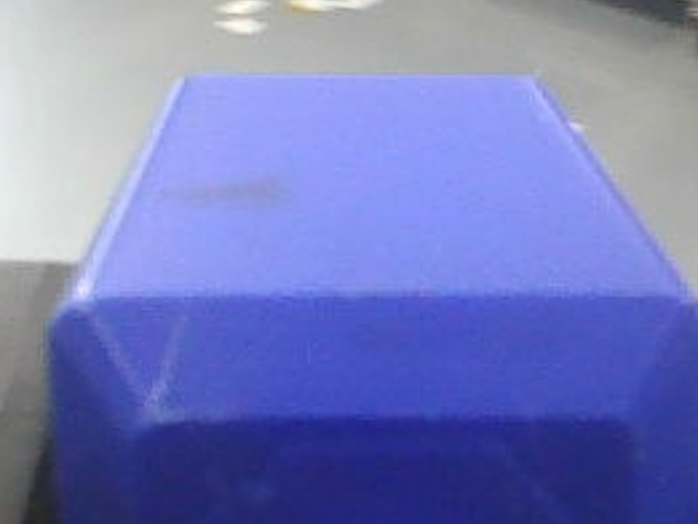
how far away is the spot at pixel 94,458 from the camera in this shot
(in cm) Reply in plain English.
Looks like 8.6cm.
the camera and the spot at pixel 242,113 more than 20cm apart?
No.
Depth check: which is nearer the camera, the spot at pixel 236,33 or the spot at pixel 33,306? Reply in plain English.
The spot at pixel 33,306, it seems.
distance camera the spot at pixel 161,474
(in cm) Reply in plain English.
Estimated at 8.2cm.
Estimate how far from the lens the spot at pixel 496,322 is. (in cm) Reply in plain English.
Somewhere near 8.6cm.
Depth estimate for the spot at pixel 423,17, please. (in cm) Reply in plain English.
Estimated at 235.4cm.
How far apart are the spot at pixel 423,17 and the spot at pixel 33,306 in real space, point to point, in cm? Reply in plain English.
Just about 229.4cm.
